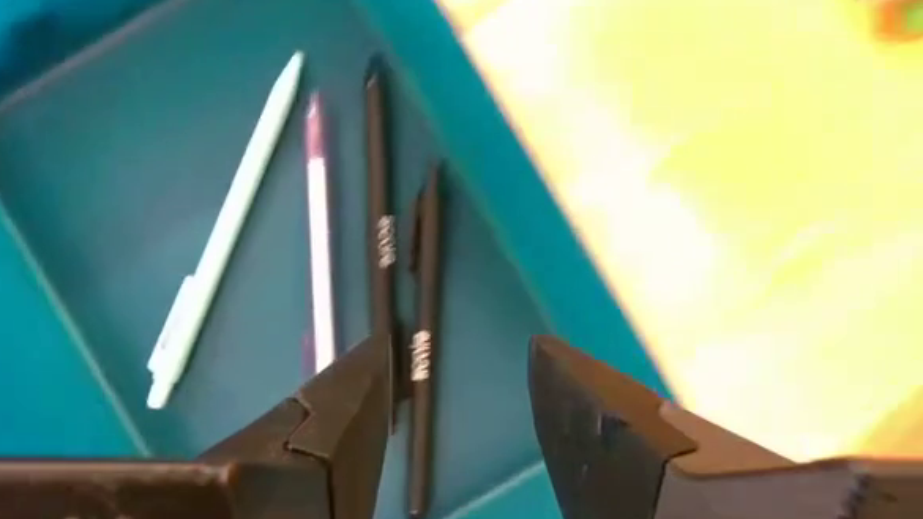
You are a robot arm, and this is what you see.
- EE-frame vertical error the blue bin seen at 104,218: 5 millimetres up
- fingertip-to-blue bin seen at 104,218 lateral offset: 138 millimetres to the left
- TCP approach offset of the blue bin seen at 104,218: 102 millimetres
